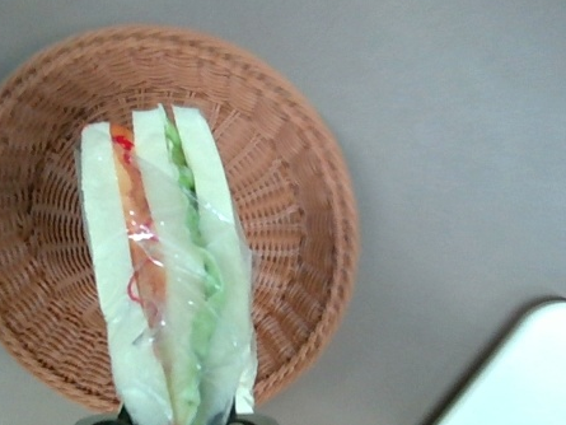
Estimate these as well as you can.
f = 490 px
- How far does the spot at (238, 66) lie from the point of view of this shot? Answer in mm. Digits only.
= 315
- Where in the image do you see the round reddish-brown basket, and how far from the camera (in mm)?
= (26, 234), 382 mm
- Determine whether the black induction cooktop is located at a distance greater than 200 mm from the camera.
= black induction cooktop not visible
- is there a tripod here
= no
